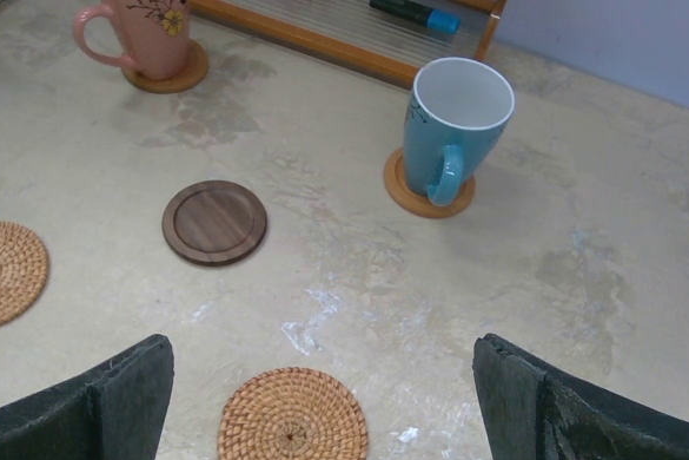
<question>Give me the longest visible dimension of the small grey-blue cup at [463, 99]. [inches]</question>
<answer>4.7 in</answer>
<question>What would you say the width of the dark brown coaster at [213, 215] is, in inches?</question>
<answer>3.5 in</answer>
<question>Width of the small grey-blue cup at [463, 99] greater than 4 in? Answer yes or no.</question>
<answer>no</answer>
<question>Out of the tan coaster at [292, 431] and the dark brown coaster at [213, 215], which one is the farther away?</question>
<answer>the dark brown coaster</answer>
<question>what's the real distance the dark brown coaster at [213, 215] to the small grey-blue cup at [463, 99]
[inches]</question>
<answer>9.4 in</answer>
